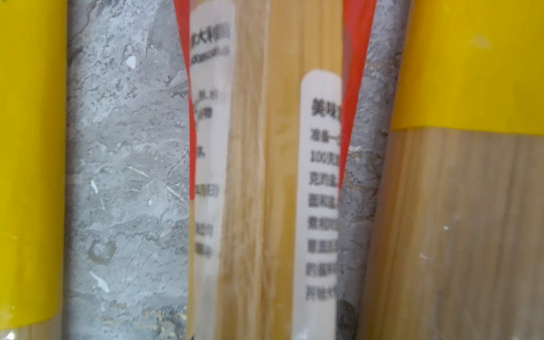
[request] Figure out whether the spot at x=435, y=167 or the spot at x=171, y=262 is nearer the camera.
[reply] spot at x=435, y=167
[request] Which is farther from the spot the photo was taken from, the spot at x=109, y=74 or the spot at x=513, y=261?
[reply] spot at x=109, y=74
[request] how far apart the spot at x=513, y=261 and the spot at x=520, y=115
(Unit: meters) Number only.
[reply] 0.041
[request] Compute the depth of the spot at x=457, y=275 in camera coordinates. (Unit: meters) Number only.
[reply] 0.083
